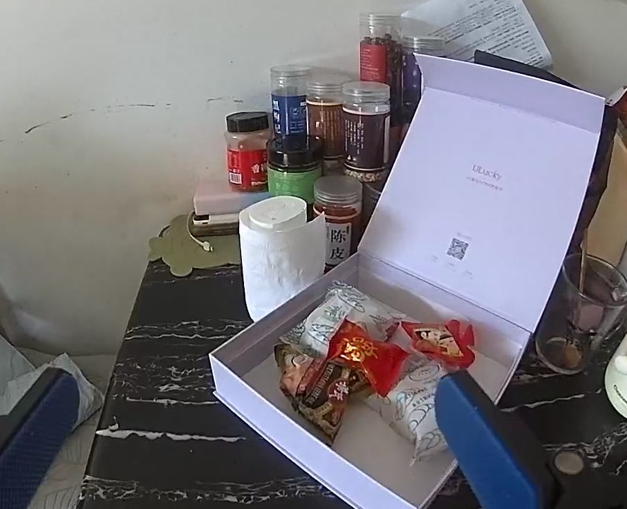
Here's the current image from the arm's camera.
Operator: Measured from the camera, is point (412,265) farther than point (115,222)? Reply YES or NO.
Robot: NO
Operator: Point (209,19) and point (125,253): distance? (in cm) Digits only.
Robot: 42.4
Operator: How far does point (500,138) sit from point (310,318)? (in cm) Digits only.
Robot: 28.8
Operator: How far into the scene is point (310,318), counting from the camera? (in cm) Digits only.
Robot: 41.6
Operator: Point (117,103) from point (412,265), distance? (in cm) Digits only.
Robot: 47.8
Operator: From the camera's point of view, is point (125,253) or point (117,103) farther away?
Robot: point (125,253)
